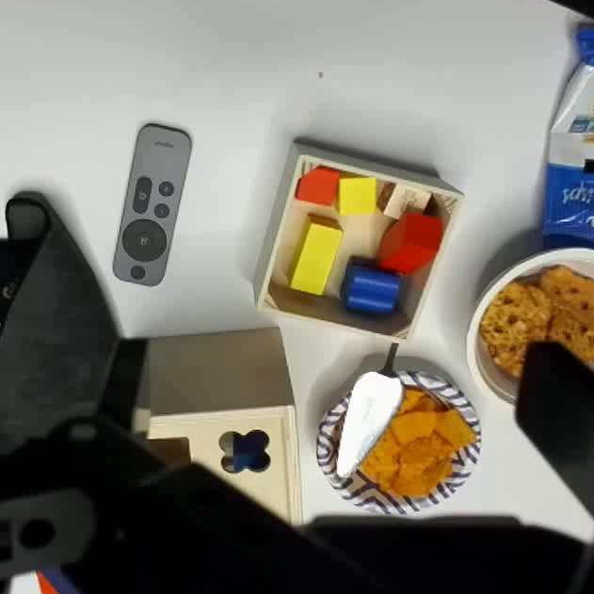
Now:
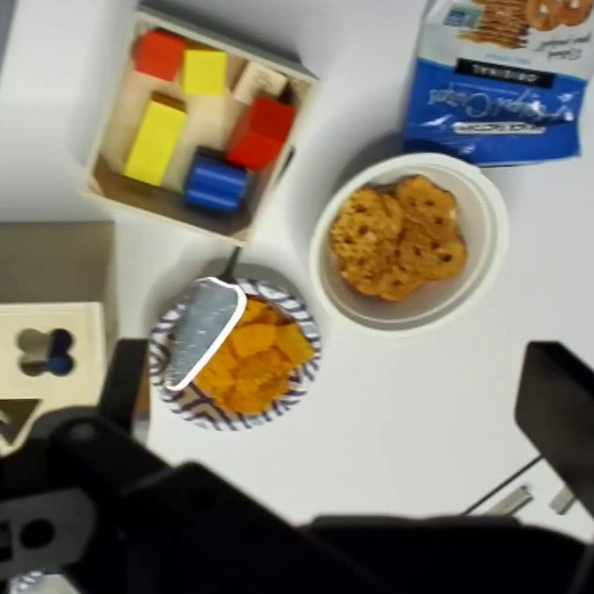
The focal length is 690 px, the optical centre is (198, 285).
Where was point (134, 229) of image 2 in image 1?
[297, 332]
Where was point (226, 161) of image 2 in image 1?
[378, 268]
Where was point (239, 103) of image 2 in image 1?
[389, 217]
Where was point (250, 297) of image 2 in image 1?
[408, 386]
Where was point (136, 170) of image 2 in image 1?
[301, 283]
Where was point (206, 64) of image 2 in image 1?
[358, 189]
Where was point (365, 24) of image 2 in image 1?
[496, 140]
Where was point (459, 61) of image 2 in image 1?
[588, 162]
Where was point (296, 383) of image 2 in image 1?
[459, 466]
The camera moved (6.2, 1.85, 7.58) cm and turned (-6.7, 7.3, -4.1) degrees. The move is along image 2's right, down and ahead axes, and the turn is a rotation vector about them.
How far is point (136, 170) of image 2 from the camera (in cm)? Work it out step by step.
In image 1: (301, 283)
Lens distortion: small
Corrected for the turn = (301, 283) rotated by (6.7, -7.3, 4.1) degrees = (215, 207)
Disparity in x = 215 − 136 = 79 px
Pixels from centre = 215 − 198 = 17 px
Depth = (focal length × move right − pixels from centre × move ahead) ÷ disparity = (690 × 6.2 − 17 × 7.58) ÷ 79 = (4278 − 128.86) ÷ 79 = 4149.14 ÷ 79 = 52.5 cm
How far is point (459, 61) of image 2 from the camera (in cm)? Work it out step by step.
In image 1: (588, 162)
Lens distortion: small
Corrected for the turn = (588, 162) rotated by (6.7, -7.3, 4.1) degrees = (497, 111)
Disparity in y = 111 − 61 = 50 px
Pixels from centre = 111 − 285 = -174 px
Depth = (focal length × move down − pixels from centre × move ahead) ÷ disparity = (690 × 1.85 − (-174) × 7.58) ÷ 50 = (1276.5 − (-1318.92)) ÷ 50 = 2595.42 ÷ 50 = 51.9 cm
